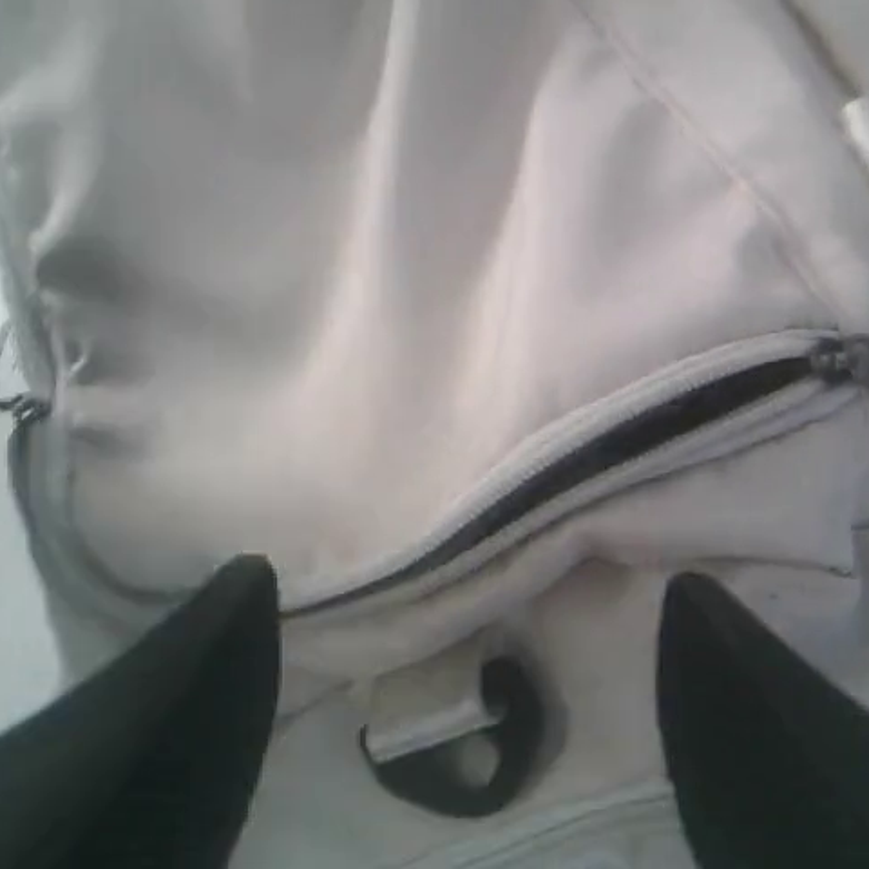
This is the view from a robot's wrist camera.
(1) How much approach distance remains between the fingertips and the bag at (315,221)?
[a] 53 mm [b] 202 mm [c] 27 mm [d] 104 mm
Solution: [b]
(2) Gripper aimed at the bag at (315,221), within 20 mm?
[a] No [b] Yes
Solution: [a]
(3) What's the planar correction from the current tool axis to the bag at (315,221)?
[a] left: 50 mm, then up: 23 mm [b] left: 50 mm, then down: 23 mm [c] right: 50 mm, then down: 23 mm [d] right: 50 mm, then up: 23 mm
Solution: [a]
